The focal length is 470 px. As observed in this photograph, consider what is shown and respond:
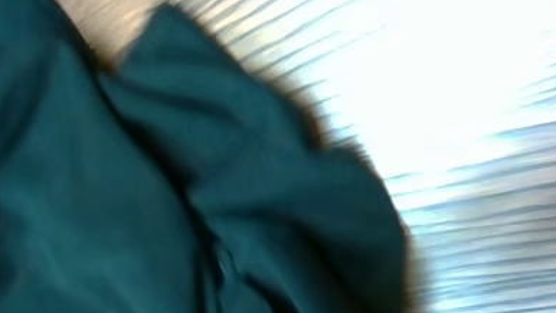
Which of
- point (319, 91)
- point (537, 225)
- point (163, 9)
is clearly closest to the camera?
point (537, 225)

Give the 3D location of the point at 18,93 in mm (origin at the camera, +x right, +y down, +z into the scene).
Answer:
(-172, -42, 305)

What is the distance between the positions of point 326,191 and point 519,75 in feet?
0.33

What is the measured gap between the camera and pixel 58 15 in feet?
1.04

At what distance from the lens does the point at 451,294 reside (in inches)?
9.21

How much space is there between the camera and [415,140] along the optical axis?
9.20 inches

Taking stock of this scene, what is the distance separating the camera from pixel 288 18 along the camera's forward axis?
25.4 centimetres

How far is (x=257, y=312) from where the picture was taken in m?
0.24

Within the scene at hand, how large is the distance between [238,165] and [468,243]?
12.3 cm

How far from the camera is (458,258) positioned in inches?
9.09

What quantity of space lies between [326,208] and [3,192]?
0.23 meters

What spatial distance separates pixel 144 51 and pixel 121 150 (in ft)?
0.20

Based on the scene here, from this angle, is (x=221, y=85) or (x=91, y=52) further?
(x=91, y=52)

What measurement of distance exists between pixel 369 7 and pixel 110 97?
0.15 meters

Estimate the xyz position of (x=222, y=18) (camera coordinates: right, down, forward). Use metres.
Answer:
(-0.032, -0.078, 0.271)

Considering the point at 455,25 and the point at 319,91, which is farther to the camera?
the point at 319,91

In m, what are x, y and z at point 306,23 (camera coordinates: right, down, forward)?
(0.014, -0.068, 0.251)

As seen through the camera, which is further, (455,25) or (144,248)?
(144,248)

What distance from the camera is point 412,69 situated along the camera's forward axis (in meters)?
0.23

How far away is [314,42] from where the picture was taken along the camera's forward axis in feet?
0.82

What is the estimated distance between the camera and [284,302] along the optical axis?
0.24 m

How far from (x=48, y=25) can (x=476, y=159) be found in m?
0.28

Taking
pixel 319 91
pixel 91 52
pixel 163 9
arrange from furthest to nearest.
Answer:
1. pixel 91 52
2. pixel 163 9
3. pixel 319 91
